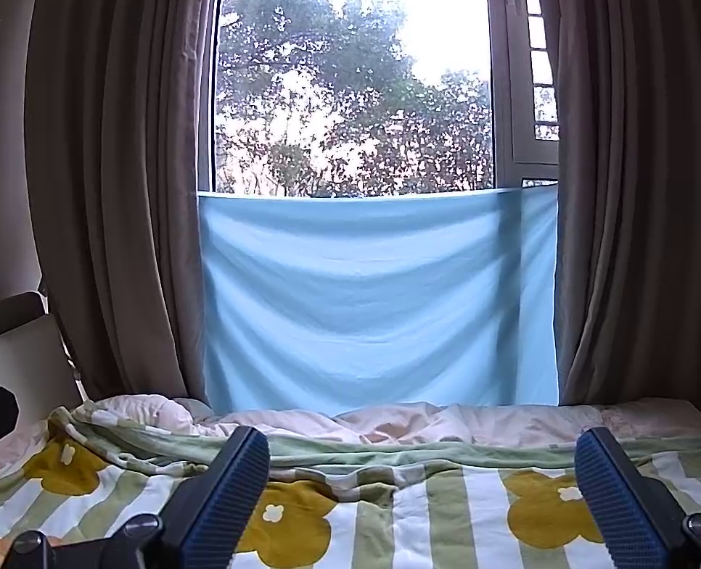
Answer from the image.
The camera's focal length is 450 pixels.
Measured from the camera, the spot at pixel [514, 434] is 960 mm away.
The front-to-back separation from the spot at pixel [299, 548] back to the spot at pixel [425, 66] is 508 mm.
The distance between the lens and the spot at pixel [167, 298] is 1159 mm.
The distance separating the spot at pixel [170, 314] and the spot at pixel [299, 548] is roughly 750 mm.
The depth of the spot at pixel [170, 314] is 1175 mm.
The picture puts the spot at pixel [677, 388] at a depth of 1024 mm.
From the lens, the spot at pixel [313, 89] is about 1218 mm away.
